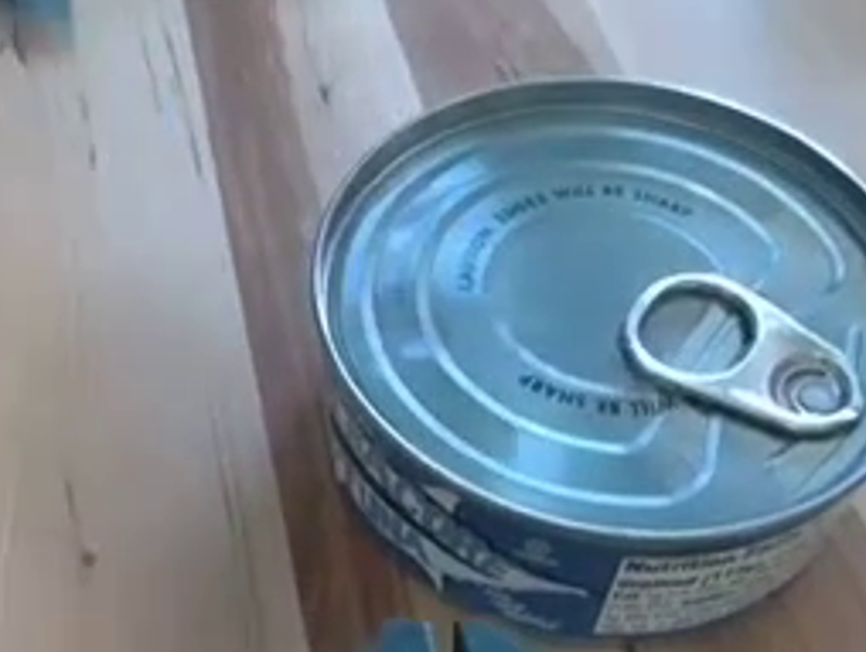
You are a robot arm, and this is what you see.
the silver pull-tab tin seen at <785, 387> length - 3.1 centimeters
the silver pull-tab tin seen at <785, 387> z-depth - 14.4 centimeters
